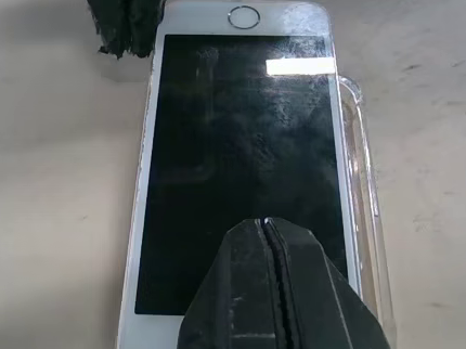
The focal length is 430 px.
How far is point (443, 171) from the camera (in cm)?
11.7
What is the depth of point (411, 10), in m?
0.146
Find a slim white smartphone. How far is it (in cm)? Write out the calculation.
Position in the image: (245, 136)
Endpoints: (136, 196), (350, 196)
Apparent span = 350 − 136 = 214 px
True span ≈ 5.6 cm
Distance = focal length × true span / apparent span = 430 × 5.6 / 214 = 11.3 cm
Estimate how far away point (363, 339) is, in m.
0.060
